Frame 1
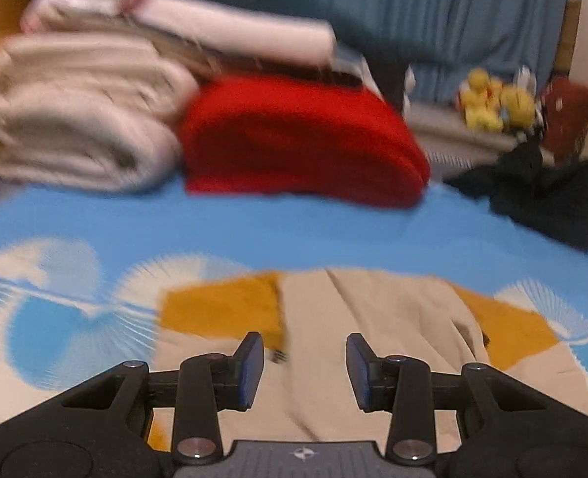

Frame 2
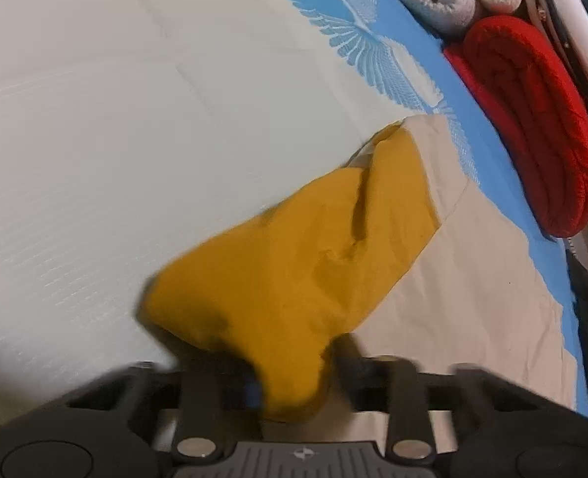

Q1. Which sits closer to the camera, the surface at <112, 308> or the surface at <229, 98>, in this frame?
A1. the surface at <112, 308>

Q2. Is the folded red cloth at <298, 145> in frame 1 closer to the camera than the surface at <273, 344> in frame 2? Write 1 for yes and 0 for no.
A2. 0

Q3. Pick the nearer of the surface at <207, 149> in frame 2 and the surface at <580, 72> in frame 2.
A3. the surface at <207, 149> in frame 2

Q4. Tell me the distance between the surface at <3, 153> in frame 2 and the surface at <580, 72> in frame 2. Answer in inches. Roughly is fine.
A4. about 42 in

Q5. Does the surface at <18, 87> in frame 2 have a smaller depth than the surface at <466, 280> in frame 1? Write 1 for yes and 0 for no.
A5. 1

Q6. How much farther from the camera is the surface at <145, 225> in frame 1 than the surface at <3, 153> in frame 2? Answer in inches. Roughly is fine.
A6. 22 in

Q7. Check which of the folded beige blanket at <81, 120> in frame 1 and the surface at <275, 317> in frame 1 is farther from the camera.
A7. the folded beige blanket at <81, 120> in frame 1

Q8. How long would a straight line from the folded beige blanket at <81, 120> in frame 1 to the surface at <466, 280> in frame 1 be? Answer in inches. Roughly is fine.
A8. about 34 in

